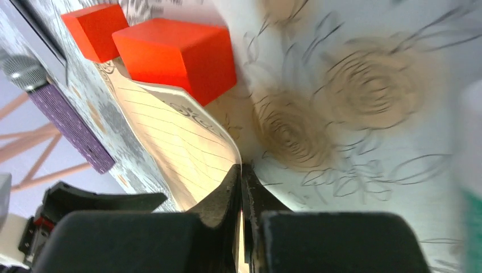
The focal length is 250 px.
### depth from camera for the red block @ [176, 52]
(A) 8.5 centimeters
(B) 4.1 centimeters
(A)

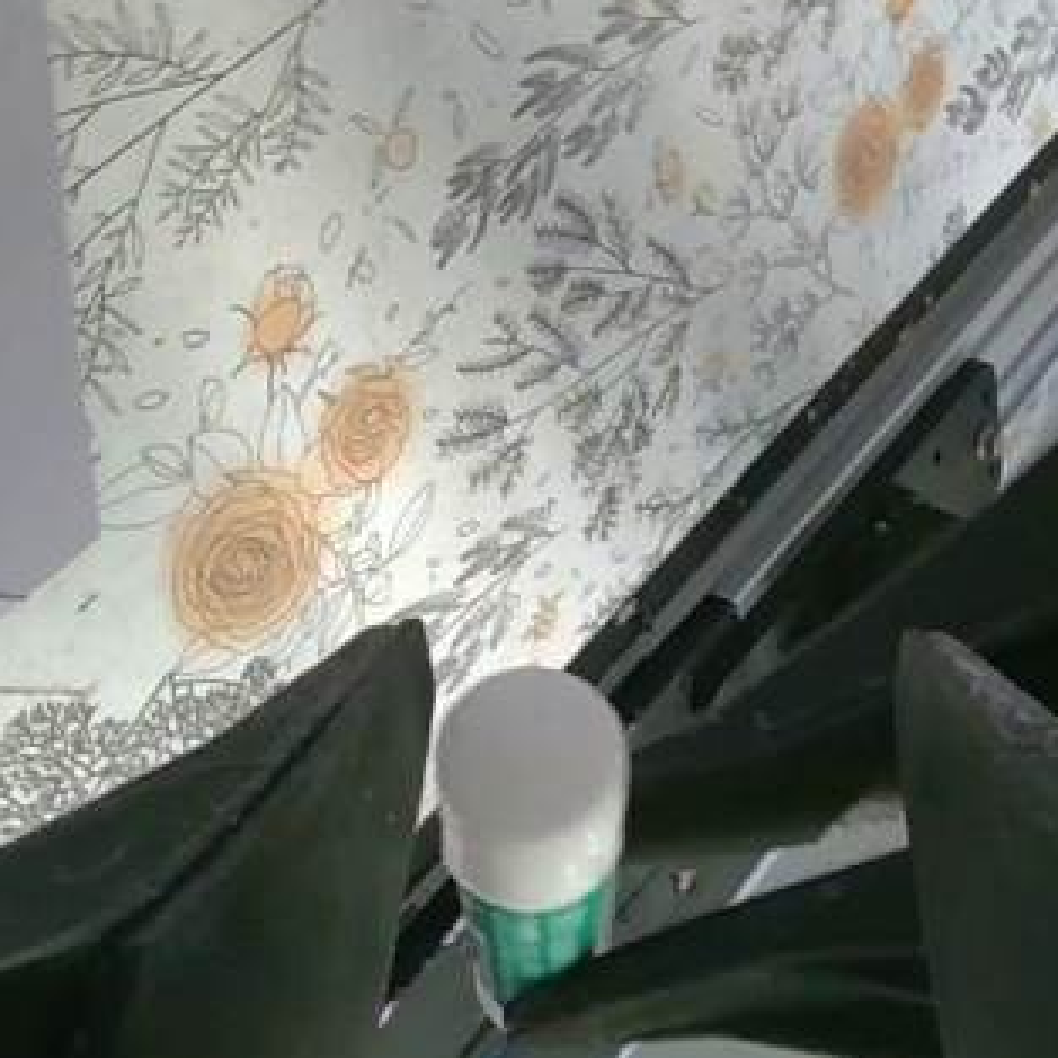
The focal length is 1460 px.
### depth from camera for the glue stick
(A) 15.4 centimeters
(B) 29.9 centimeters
(A)

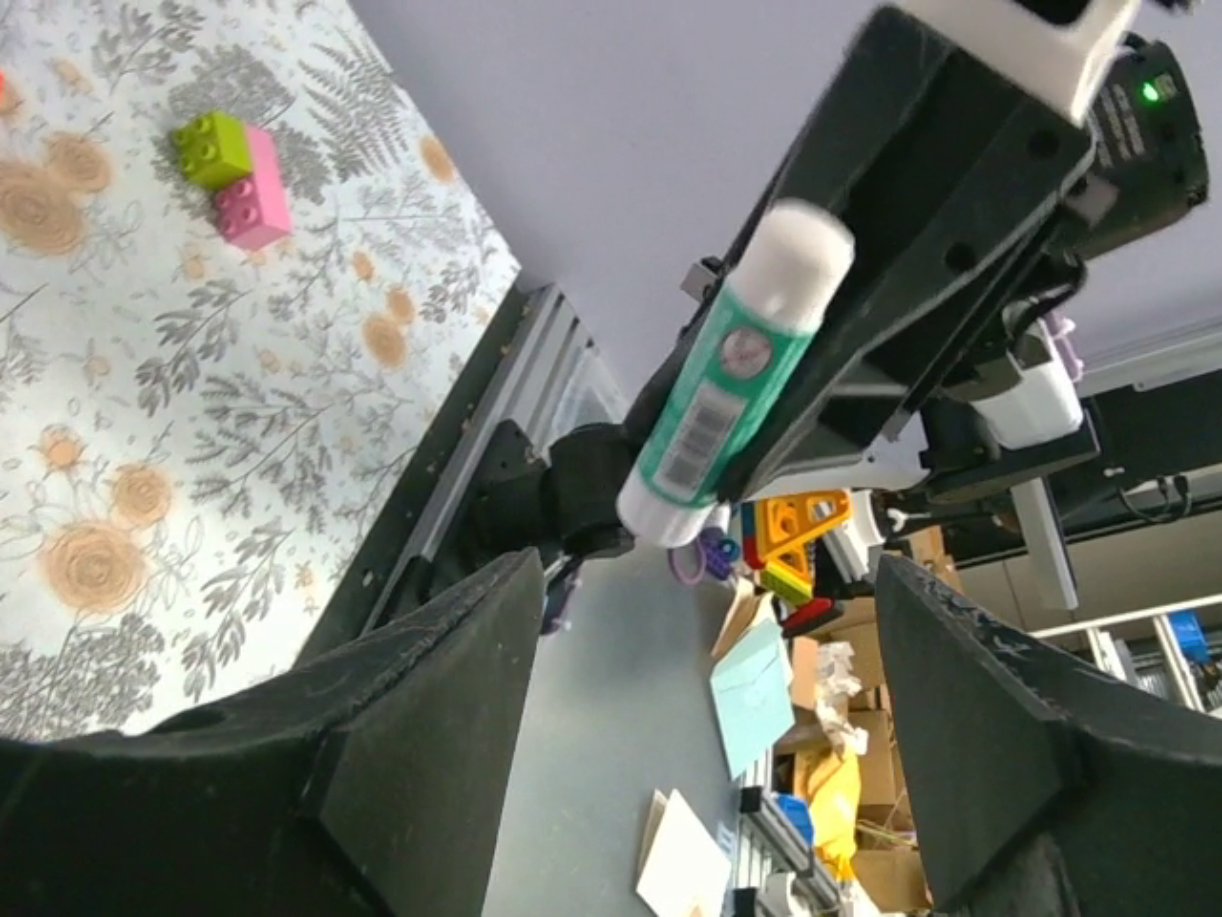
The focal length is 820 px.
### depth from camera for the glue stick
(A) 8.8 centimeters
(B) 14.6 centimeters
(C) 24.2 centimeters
(B)

